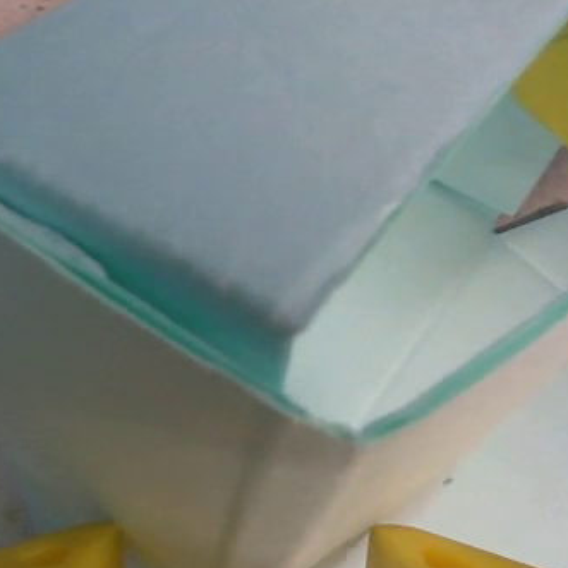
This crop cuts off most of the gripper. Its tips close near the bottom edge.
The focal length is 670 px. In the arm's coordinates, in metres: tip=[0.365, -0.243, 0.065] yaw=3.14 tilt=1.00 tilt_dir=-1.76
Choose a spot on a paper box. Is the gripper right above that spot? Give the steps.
Paper box: at (199, 203)
Spot straight below the gripper: (245, 558)
Gap right in the picture ≈ -0.019 m
Gap up in the picture ≈ 0.018 m
Picture right, in the arm's axes = (cos(yaw), sin(yaw)) = (cos(3.14), sin(3.14)) = (-1.000, 0.002)
Picture up, in the arm's axes = (-sin(yaw), cos(yaw)) = (-0.002, -1.000)
Move = gap right × picture right + gap up × picture up = -0.019 × (-1.000, 0.002) + 0.018 × (-0.002, -1.000) = (0.019, -0.018) m
New position = tip + move = (0.365, -0.243) + (0.019, -0.018) = (0.384, -0.261) m
Length of the move = √(0.019² + (-0.018)²) = 0.026 m
Lined up (within 0.02 m)? 0.026 ≥ 0.02, so no
